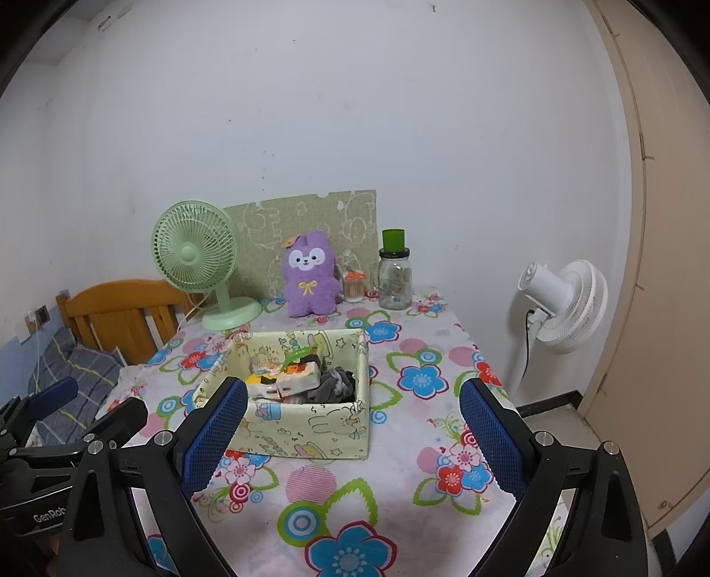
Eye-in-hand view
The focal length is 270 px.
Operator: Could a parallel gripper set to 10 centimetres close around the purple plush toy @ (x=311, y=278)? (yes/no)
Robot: no
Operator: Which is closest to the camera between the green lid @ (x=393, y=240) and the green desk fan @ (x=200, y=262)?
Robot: the green desk fan
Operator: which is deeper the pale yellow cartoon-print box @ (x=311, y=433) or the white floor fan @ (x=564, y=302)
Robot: the white floor fan
